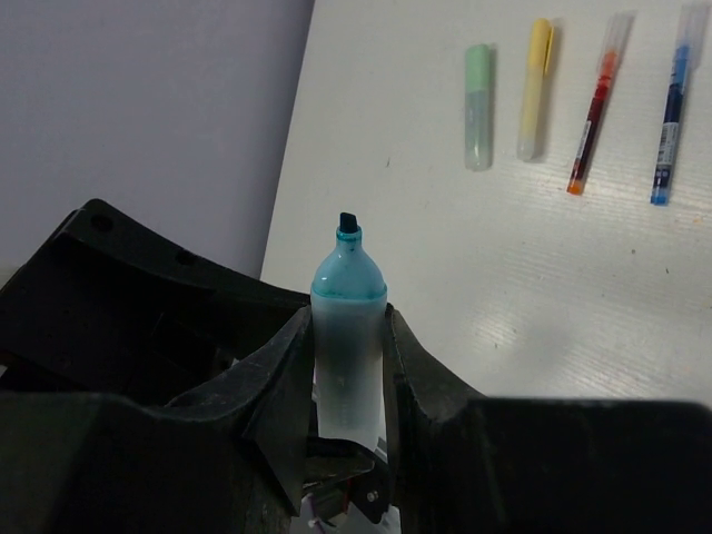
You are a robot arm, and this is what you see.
(1) closer one? the point at 310,445 / the point at 269,112
Answer in a sentence.
Solution: Comparing how far the point at 310,445 and the point at 269,112 are from the camera, the nearer is the point at 310,445.
(2) the depth at the point at 165,174? Answer in inches. A rough figure will do. Answer in a sentence.
Solution: In camera coordinates, the point at 165,174 has a depth of 24 inches.
(3) Is the point at 480,279 at less than 10 inches from the camera?
Solution: No.
